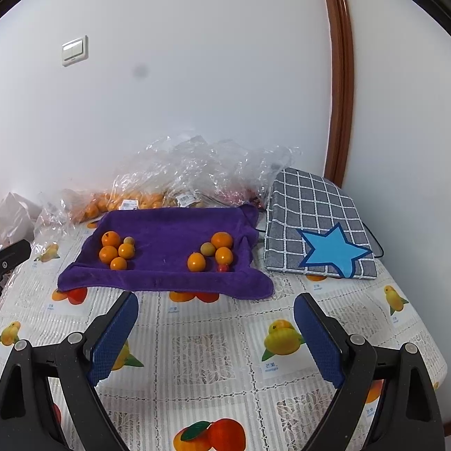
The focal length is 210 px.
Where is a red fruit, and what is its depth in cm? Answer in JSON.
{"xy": [207, 298], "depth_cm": 33.6}
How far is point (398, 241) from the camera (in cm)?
39.8
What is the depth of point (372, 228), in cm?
50.1
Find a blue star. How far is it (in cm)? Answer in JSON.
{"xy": [332, 249], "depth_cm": 38.0}
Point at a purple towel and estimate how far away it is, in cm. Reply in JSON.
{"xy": [166, 235], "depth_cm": 46.2}
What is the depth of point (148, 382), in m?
0.219
